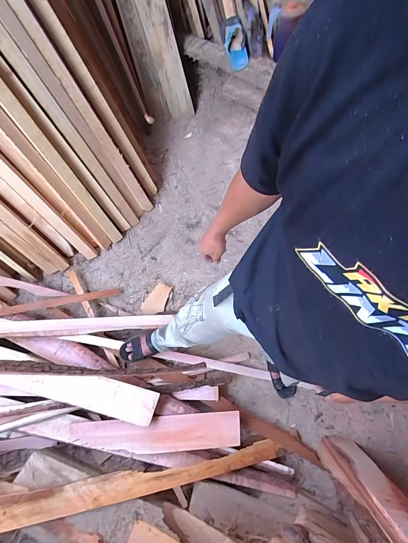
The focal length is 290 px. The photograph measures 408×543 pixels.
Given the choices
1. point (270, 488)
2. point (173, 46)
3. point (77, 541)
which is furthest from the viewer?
point (173, 46)

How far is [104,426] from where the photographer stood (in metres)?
1.091

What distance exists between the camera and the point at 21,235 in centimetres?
124.1

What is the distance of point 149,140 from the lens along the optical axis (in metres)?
1.618

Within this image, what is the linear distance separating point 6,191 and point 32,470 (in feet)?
3.445

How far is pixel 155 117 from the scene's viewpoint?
163.6 cm

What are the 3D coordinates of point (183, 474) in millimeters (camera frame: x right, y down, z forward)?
(-75, 744, 1048)

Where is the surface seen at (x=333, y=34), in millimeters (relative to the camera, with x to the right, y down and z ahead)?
(81, -148, 178)

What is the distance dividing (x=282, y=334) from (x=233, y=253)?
3.645 feet

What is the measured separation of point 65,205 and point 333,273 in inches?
49.31

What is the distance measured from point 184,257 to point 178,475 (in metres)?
0.918

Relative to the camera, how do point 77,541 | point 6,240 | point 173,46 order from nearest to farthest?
point 77,541, point 6,240, point 173,46

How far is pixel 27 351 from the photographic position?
117.3 centimetres

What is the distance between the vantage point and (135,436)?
108.9 cm

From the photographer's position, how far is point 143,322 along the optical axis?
127.3cm

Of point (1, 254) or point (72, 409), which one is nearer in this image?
point (72, 409)

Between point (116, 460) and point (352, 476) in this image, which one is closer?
point (352, 476)

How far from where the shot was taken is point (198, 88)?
1683 mm

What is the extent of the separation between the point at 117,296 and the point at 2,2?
3.621 ft

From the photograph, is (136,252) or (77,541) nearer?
(77,541)

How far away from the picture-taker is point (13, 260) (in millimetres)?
1300

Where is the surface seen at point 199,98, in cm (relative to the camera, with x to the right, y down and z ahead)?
(-2.8, -103.3, 170.4)

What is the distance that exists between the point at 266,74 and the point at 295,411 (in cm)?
166.1
